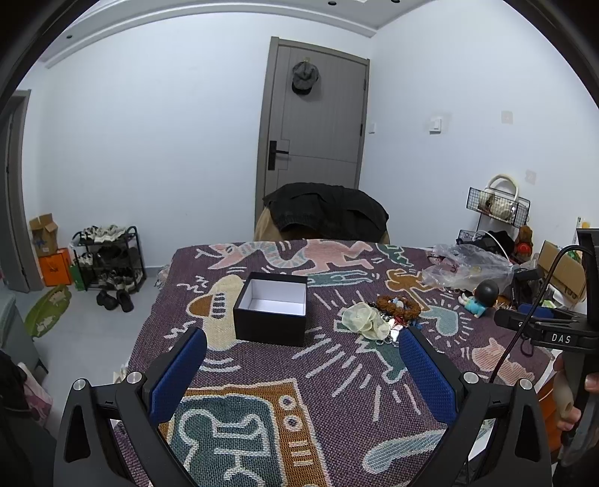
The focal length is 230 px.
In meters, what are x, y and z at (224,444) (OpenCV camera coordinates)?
(-0.081, 0.193, 0.174)

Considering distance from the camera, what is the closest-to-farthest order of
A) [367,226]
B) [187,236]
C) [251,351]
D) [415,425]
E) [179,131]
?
[415,425]
[251,351]
[367,226]
[179,131]
[187,236]

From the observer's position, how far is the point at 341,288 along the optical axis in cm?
50.0

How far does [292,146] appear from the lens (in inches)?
65.45

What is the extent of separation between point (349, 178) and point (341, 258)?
1498 mm

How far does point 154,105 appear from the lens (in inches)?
46.62

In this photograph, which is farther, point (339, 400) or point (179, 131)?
point (179, 131)

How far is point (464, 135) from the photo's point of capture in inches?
32.63

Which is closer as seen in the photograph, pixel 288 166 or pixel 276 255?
pixel 276 255

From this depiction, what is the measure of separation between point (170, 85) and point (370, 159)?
1.739 m

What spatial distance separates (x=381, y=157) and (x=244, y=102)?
44.70 inches

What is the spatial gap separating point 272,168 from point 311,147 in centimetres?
36.3

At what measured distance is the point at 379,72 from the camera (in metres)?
1.359

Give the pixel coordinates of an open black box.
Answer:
(271, 308)

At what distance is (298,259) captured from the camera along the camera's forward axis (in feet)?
2.002

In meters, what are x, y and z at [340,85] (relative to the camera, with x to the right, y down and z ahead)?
(0.331, -1.467, 1.510)

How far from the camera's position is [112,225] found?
1.403m

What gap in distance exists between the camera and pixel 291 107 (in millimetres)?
1512
